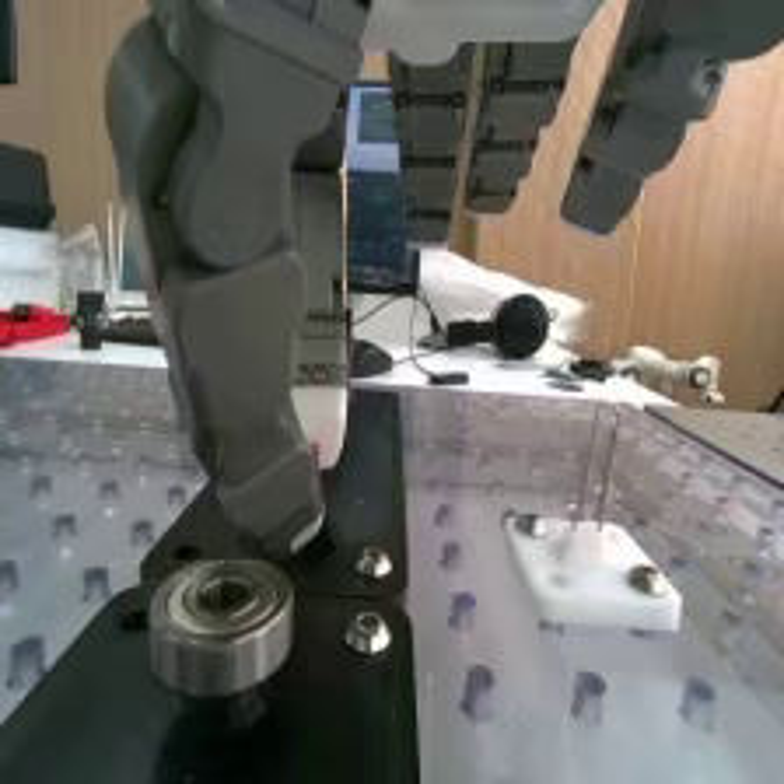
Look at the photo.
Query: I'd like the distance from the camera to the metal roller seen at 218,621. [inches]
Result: Somewhere near 3.1 in.
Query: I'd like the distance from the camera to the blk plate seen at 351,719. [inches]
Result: Somewhere near 3.3 in.
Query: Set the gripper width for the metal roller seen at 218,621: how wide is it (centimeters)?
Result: 2.3 cm
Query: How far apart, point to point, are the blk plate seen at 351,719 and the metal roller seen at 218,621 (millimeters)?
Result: ~27 mm
